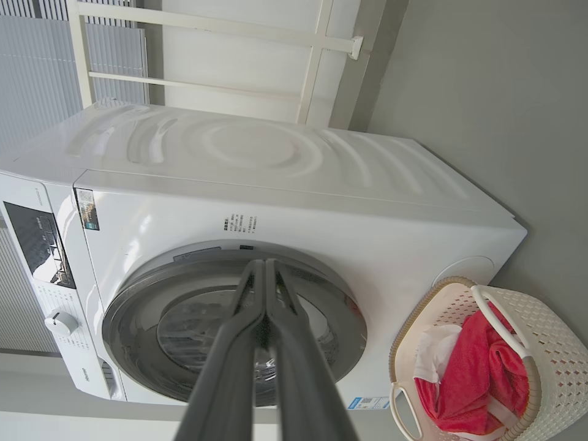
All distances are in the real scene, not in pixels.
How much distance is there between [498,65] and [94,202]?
0.797 meters

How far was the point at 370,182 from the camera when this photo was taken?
0.569 meters

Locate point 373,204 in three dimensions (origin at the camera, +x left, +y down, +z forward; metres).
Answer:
(-0.124, -0.023, 0.502)

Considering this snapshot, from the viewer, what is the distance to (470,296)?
0.525m

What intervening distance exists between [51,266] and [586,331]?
2.638 ft

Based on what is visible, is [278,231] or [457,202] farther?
[457,202]

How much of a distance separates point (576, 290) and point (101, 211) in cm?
69.7

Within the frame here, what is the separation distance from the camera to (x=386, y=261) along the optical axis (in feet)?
1.660

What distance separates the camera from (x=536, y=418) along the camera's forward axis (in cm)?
34.1

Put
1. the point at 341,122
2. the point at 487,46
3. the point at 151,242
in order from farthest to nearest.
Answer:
1. the point at 341,122
2. the point at 487,46
3. the point at 151,242

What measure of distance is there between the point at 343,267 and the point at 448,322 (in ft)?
0.774

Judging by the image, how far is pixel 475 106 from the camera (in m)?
0.723

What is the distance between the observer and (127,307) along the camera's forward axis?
44.5cm

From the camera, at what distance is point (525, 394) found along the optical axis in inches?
16.90

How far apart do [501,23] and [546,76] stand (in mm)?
187

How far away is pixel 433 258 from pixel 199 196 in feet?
1.262

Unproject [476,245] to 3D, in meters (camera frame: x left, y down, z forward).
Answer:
(-0.292, 0.043, 0.519)

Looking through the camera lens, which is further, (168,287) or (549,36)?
(549,36)

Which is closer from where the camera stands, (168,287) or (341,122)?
(168,287)

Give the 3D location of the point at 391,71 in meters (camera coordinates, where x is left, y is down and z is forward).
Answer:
(-0.332, -0.514, 1.130)

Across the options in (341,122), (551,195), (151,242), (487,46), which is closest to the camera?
(151,242)

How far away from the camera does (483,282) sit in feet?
1.832

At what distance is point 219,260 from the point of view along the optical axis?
43.7 cm
